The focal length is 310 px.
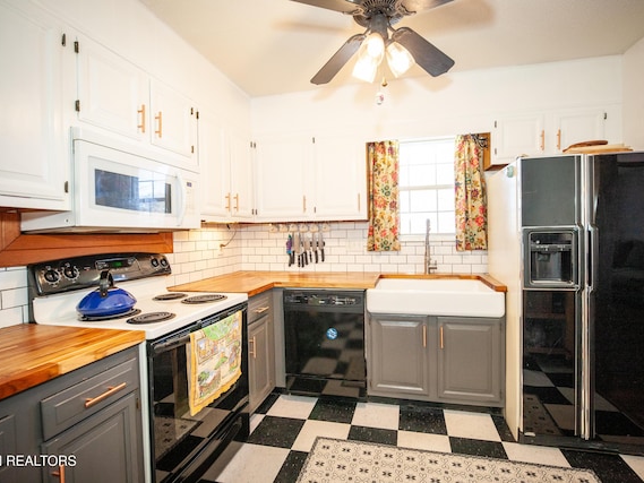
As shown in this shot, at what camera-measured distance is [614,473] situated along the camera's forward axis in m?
1.57

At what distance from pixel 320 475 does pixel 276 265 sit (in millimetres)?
1868

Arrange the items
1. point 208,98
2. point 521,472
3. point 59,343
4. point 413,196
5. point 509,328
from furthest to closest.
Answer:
1. point 413,196
2. point 208,98
3. point 509,328
4. point 521,472
5. point 59,343

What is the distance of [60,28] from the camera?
4.47ft

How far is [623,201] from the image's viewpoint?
167cm

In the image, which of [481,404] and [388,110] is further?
[388,110]

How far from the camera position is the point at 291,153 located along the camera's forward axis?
9.36 feet

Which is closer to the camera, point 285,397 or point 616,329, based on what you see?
point 616,329

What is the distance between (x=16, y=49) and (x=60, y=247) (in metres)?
0.85

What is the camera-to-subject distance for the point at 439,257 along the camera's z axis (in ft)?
9.06

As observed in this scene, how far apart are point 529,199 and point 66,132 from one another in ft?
7.70

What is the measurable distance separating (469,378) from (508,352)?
1.08 feet

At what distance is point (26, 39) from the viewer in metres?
1.24

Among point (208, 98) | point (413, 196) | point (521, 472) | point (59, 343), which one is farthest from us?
point (413, 196)

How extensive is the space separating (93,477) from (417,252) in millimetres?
2493

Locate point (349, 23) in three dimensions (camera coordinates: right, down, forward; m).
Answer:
(0.17, -1.33, 1.88)

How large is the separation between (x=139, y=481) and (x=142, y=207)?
3.93ft

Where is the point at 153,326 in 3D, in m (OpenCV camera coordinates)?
(-0.71, 0.36, 1.36)

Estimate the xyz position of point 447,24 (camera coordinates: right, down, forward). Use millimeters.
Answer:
(783, -1347, 1888)

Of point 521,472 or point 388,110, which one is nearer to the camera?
point 521,472

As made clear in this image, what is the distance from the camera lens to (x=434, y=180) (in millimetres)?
2863

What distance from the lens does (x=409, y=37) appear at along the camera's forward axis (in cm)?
153

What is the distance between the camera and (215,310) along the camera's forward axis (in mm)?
1705
